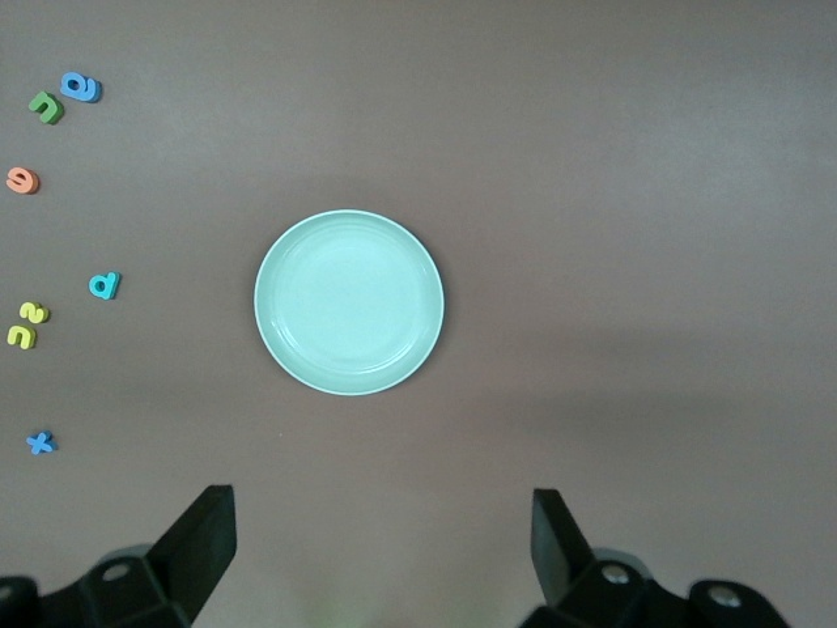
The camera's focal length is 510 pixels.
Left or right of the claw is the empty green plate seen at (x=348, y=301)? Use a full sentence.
To bring the tool in line with the empty green plate, nudge it left.
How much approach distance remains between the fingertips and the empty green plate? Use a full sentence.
The remaining forward travel before the fingers are even with the empty green plate is 39.6cm.
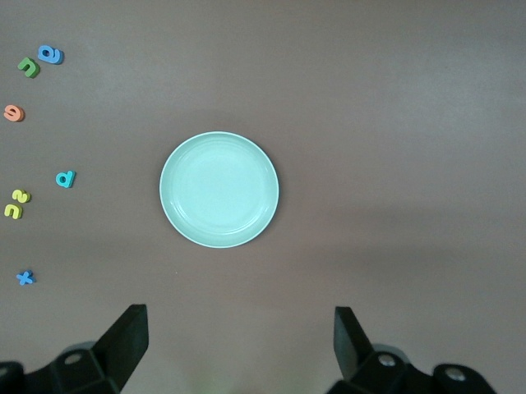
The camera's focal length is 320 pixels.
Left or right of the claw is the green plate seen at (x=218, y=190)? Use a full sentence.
To bring the tool in line with the green plate, nudge it left.
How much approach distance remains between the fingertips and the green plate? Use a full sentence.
The remaining forward travel before the fingers are even with the green plate is 39.6cm.
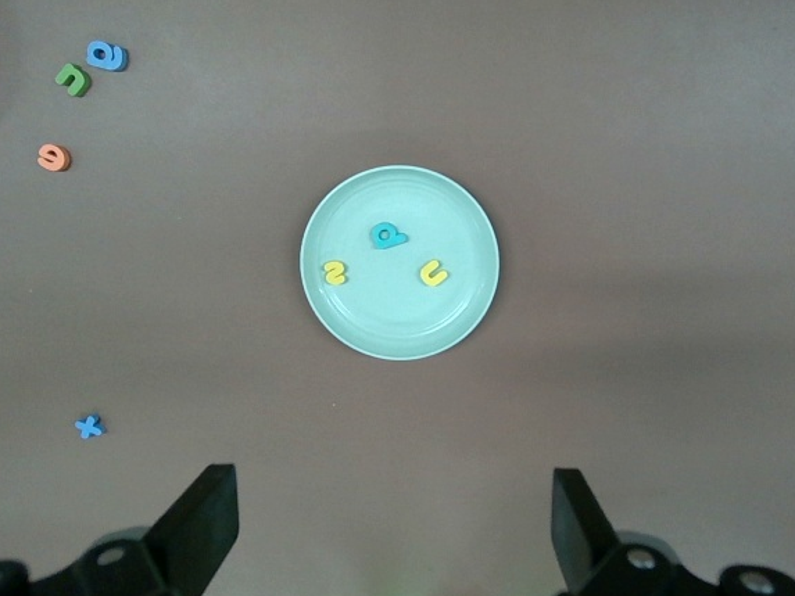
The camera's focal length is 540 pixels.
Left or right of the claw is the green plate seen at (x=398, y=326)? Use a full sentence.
To bring the tool in line with the green plate, nudge it left.
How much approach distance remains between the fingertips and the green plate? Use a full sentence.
The remaining forward travel before the fingers are even with the green plate is 40.9cm.
